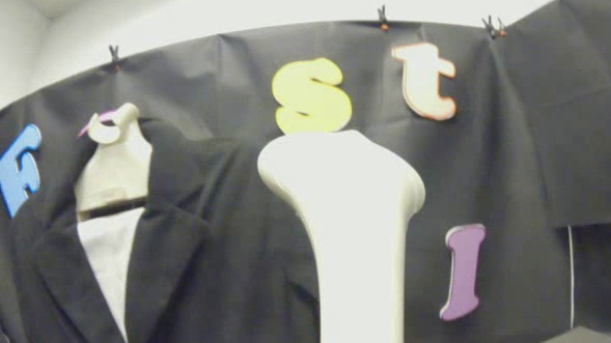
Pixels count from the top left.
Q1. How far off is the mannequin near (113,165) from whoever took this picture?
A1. 12.9 inches.

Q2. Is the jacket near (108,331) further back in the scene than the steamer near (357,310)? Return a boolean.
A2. True

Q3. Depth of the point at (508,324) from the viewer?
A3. 29.5 inches.

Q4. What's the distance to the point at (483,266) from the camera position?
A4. 30.9 inches.

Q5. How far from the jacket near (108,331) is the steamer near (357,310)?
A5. 11.2 inches.

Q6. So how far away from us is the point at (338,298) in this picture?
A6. 4.6 inches.

